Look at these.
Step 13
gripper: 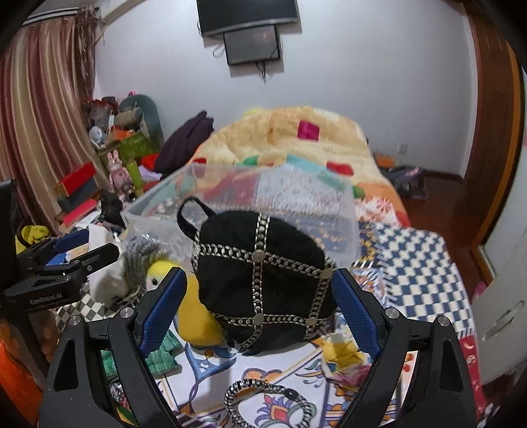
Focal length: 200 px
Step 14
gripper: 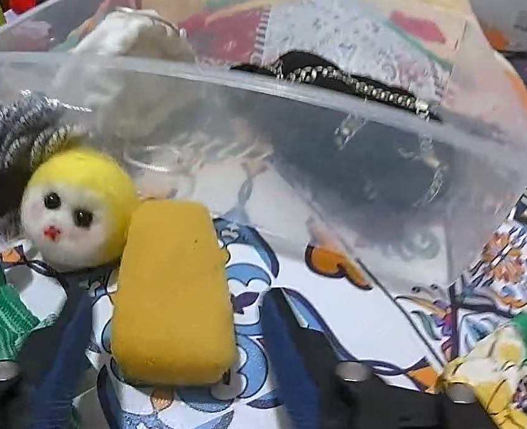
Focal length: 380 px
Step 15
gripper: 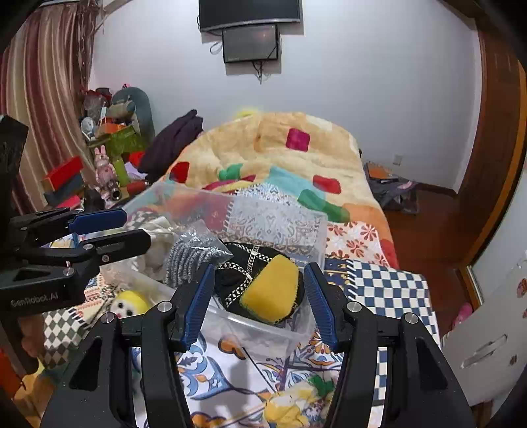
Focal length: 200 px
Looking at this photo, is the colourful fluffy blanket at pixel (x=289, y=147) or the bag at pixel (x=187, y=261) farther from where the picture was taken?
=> colourful fluffy blanket
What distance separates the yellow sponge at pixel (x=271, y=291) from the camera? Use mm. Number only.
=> 156
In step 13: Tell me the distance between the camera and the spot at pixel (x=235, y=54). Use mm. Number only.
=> 1105
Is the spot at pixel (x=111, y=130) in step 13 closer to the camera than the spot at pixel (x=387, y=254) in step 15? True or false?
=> False
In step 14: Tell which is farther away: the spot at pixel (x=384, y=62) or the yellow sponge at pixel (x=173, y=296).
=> spot at pixel (x=384, y=62)
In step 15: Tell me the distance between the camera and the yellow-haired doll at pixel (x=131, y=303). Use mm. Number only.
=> 161
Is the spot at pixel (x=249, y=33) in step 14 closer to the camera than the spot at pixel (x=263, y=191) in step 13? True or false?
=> True
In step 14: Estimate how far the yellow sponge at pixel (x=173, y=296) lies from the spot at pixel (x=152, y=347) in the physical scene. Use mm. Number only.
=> 17
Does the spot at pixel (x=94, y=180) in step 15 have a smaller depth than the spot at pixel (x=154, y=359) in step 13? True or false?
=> False
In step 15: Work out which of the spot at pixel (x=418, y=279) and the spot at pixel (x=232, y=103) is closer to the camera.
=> spot at pixel (x=418, y=279)
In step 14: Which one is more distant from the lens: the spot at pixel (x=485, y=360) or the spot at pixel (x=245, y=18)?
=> spot at pixel (x=245, y=18)
